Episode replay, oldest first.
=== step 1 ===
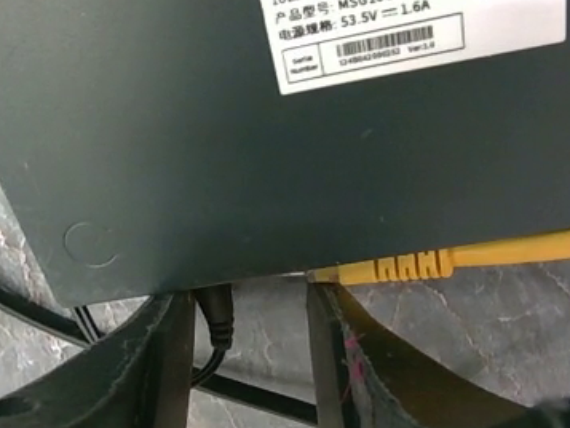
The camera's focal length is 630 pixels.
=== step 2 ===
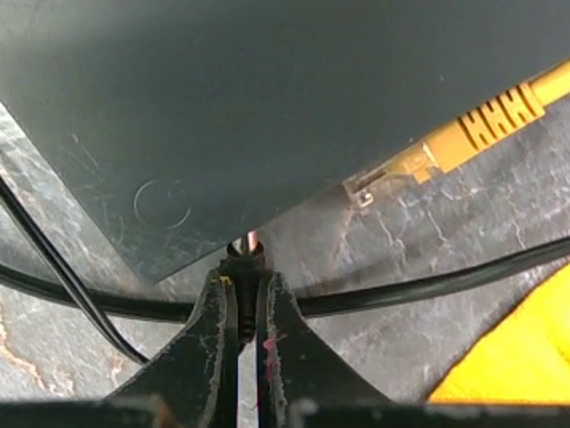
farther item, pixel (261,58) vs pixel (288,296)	Pixel (288,296).
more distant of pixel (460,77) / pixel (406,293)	Pixel (406,293).
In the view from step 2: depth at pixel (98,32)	3.9 inches.
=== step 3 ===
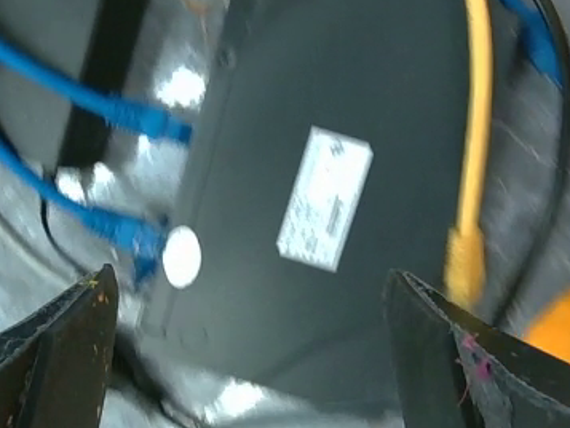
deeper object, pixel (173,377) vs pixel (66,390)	Pixel (173,377).
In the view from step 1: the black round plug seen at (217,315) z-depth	5.6 inches.
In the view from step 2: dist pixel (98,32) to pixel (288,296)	2.4 inches.
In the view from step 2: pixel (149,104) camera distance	4.1 inches.
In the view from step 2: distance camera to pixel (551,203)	6.5 inches.
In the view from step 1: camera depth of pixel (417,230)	4.5 inches.
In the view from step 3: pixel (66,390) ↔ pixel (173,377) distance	7.0 inches.
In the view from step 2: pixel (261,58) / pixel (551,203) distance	3.8 inches.
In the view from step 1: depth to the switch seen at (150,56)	3.9 inches.
